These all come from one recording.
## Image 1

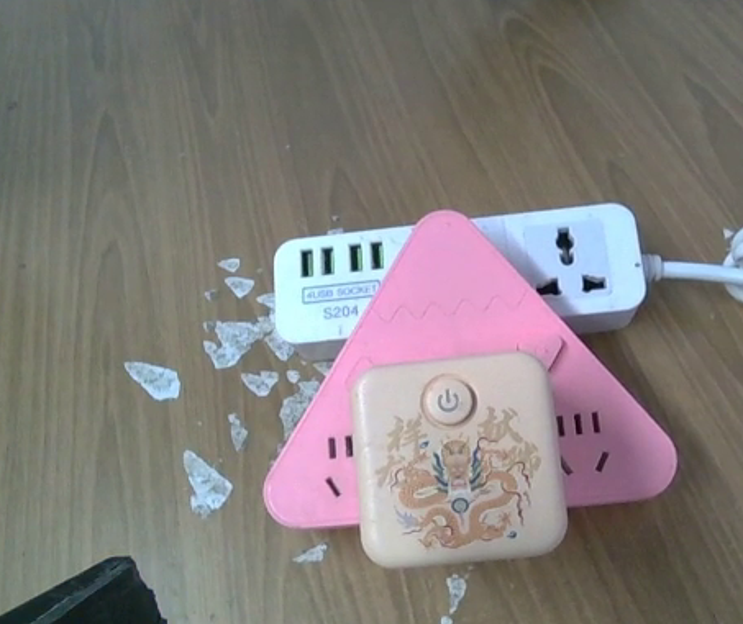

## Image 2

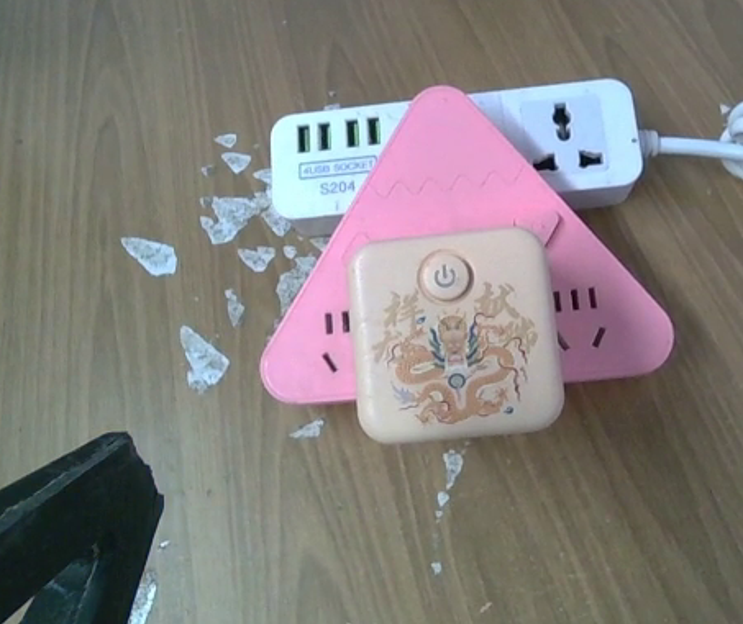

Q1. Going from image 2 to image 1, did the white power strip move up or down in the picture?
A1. down

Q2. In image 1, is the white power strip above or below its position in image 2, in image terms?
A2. below

